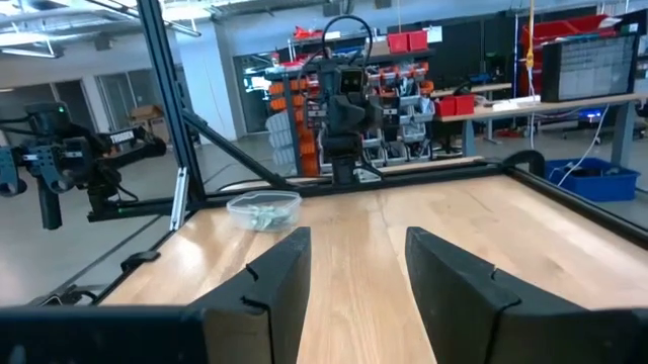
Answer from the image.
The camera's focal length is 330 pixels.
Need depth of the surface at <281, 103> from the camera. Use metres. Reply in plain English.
Roughly 2.67 m from the viewpoint.
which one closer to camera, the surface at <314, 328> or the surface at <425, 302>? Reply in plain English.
The nearer one is the surface at <425, 302>.
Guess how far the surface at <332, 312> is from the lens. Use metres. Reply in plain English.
I'd estimate 0.37 m.
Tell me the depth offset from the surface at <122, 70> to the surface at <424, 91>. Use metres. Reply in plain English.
Close to -2.77 m.
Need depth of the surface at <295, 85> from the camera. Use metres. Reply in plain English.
I'd say 2.59 m.
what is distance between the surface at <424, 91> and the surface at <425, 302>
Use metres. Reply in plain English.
roughly 2.29 m
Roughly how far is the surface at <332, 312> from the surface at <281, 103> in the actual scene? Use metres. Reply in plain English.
roughly 2.46 m
